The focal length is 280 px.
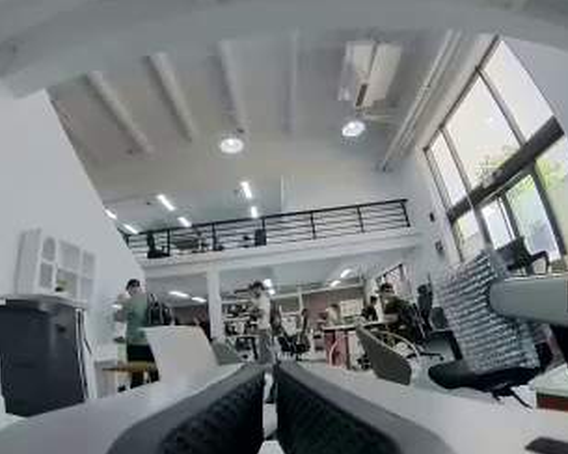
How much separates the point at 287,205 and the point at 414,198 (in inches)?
117.79

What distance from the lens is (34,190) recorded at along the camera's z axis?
231.6 centimetres

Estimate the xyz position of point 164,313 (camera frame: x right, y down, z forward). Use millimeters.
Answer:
(-1498, 1106, 3305)

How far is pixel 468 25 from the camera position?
1345mm

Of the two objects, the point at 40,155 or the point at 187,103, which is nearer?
the point at 40,155

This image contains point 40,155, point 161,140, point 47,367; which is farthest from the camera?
point 161,140

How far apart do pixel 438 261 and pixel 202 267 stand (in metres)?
5.177

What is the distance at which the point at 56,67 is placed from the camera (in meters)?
1.224

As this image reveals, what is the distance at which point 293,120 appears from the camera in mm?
6538

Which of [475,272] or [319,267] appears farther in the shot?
[319,267]

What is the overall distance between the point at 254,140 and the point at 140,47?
5.791m

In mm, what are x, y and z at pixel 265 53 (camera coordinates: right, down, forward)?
(-332, -3427, 5005)

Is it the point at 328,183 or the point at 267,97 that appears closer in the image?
the point at 267,97

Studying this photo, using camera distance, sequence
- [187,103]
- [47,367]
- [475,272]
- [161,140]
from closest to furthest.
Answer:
1. [475,272]
2. [47,367]
3. [187,103]
4. [161,140]

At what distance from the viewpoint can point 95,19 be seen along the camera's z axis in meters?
1.160

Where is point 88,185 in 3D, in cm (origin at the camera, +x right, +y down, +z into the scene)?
(-269.7, -58.3, 337.2)

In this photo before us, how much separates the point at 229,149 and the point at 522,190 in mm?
5518

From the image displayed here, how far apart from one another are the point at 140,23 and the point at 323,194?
584.4 cm

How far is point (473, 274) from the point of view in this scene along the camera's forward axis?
0.664 ft

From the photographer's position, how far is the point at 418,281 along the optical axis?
6361 millimetres

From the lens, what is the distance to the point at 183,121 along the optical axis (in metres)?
6.158

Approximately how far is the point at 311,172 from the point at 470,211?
3.610m

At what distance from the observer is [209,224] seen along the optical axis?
265.93 inches
